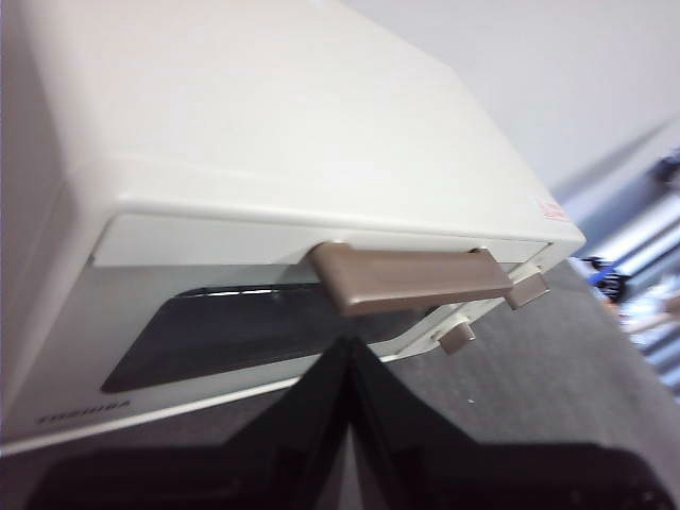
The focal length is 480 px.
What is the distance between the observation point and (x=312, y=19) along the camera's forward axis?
0.929ft

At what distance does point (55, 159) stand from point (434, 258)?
0.509 feet

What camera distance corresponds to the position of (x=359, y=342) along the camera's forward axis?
122 mm

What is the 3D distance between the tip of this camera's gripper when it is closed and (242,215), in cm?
5.6

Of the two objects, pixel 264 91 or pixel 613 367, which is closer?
pixel 264 91

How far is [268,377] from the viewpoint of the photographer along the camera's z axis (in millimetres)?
309

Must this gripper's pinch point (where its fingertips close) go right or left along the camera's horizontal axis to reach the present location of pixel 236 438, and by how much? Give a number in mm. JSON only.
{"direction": "left", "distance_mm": 20}

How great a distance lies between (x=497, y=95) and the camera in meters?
0.815

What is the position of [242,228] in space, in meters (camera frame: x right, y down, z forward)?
(-0.032, -0.008, 0.147)

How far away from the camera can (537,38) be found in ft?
2.417

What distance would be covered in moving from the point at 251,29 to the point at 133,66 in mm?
88

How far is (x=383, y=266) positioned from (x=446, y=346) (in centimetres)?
24.9

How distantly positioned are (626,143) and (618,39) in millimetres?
484

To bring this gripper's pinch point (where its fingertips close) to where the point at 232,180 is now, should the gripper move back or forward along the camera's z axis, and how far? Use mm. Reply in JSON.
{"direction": "forward", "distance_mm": 20}

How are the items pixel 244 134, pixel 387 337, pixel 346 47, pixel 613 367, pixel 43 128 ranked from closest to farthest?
pixel 43 128, pixel 244 134, pixel 346 47, pixel 387 337, pixel 613 367

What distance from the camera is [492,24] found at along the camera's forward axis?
669 millimetres

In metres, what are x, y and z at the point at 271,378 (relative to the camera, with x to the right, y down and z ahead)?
(-0.050, 0.080, 0.315)

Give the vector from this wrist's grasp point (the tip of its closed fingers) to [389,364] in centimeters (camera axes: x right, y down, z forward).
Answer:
(3.8, 7.6, 34.2)

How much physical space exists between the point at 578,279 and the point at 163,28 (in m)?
1.001

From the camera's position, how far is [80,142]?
114mm

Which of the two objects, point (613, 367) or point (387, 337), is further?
point (613, 367)

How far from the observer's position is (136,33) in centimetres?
15.7

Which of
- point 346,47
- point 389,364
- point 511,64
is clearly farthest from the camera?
point 511,64

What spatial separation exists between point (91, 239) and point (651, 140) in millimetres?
1500

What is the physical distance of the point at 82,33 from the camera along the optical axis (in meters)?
0.139

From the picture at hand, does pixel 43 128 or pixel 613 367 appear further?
pixel 613 367

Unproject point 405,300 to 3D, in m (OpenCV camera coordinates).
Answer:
(0.022, 0.017, 0.189)
